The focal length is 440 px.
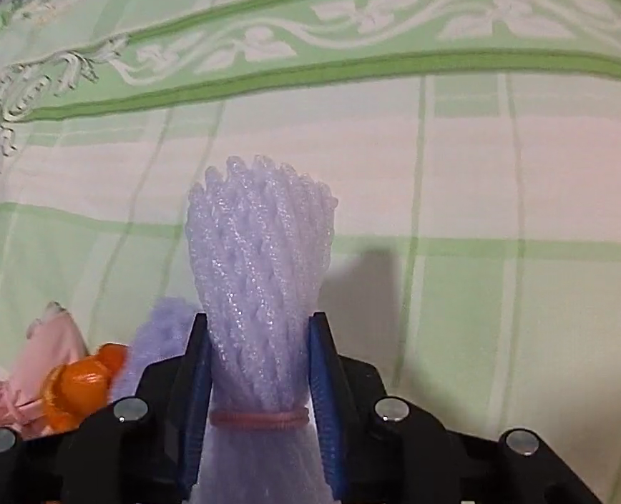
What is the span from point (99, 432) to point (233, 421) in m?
0.038

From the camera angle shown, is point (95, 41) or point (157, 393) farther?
point (95, 41)

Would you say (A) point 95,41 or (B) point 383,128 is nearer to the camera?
(B) point 383,128

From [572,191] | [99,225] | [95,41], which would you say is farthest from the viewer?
[95,41]

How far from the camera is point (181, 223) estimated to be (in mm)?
236

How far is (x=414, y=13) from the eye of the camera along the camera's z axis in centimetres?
22.9

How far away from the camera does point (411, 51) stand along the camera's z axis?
21.9 centimetres

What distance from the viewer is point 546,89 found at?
18.1 centimetres

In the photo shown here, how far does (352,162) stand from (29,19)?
1.986 ft

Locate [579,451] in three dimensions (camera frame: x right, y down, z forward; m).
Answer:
(0.097, 0.072, 0.123)

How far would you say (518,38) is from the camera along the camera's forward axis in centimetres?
19.6

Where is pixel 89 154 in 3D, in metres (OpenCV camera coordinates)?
(-0.165, -0.071, 0.294)

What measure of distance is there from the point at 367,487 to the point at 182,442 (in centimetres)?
3.3

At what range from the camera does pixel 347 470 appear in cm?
6.8

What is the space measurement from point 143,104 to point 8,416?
23.5 centimetres

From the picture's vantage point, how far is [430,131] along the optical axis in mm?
196

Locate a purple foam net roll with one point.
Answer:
[259, 250]

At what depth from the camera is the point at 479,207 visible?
0.174 m
